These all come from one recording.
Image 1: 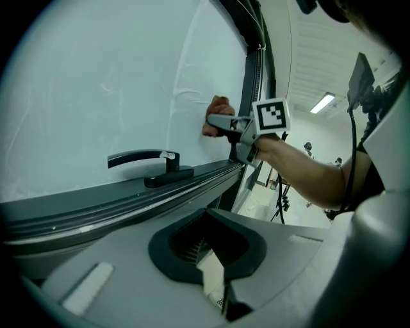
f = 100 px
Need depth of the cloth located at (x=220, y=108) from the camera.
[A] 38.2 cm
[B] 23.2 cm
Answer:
[B] 23.2 cm
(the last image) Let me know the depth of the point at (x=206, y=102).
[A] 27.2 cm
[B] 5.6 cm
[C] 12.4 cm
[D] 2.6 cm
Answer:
[A] 27.2 cm
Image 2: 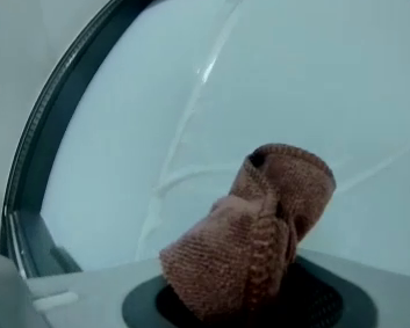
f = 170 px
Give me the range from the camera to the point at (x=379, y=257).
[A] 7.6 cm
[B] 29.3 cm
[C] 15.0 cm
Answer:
[A] 7.6 cm
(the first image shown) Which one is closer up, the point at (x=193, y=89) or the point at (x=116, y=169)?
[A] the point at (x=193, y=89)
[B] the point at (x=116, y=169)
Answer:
[B] the point at (x=116, y=169)
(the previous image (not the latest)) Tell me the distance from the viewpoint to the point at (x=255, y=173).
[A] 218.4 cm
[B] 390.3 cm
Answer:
[A] 218.4 cm
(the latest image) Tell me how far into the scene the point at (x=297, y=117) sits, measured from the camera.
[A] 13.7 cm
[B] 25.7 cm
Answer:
[A] 13.7 cm
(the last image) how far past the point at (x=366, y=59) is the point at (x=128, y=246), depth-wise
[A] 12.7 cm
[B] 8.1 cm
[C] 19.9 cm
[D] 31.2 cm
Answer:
[B] 8.1 cm
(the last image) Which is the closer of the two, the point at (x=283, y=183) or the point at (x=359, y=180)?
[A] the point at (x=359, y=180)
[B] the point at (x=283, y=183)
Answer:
[B] the point at (x=283, y=183)
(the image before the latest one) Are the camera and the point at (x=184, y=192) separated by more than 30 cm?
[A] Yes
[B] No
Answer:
[B] No
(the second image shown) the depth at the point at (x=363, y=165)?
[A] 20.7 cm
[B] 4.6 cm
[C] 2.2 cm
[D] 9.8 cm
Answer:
[D] 9.8 cm
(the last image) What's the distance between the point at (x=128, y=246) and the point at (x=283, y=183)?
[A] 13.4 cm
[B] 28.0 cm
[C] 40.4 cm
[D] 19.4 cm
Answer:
[D] 19.4 cm
